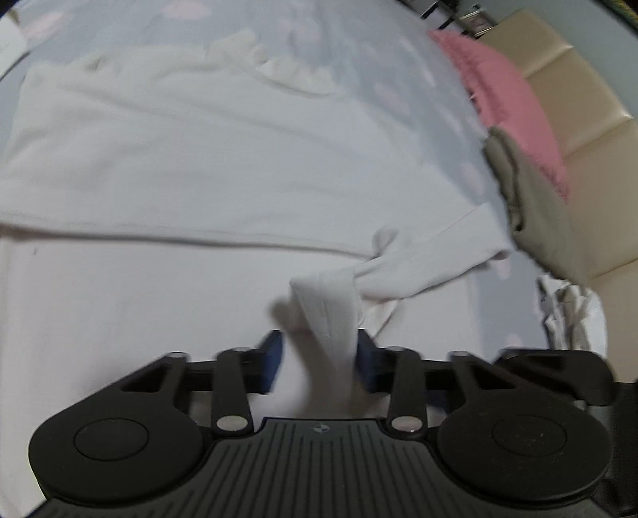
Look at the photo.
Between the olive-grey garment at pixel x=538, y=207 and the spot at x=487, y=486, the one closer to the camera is the spot at x=487, y=486.
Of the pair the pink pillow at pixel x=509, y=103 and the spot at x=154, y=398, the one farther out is the pink pillow at pixel x=509, y=103.
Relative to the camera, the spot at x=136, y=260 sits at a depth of 0.15m.
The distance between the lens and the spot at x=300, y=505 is 0.04m.
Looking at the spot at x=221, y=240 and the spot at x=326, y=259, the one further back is the spot at x=326, y=259.
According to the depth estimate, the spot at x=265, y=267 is 0.20m from the camera.
